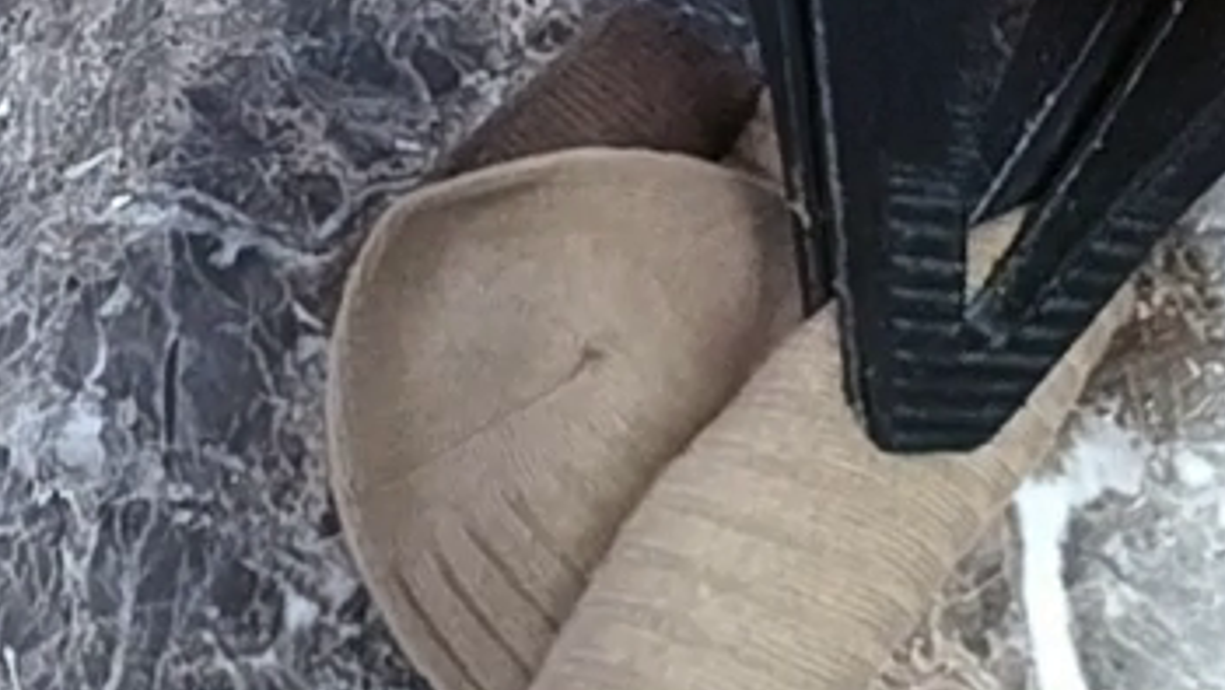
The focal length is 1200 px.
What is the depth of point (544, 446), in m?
0.149
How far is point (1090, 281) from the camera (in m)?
0.113
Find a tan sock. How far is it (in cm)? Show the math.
Pixel: (789, 548)
Edges: (656, 487), (881, 660)
Apparent span = √((881 - 656)² + (660 - 487)²) = 284 px
Real span ≈ 3.1 cm
Depth = focal length × real span / apparent span = 1200 × 3.1 / 284 = 13.1 cm
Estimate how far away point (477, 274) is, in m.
0.158
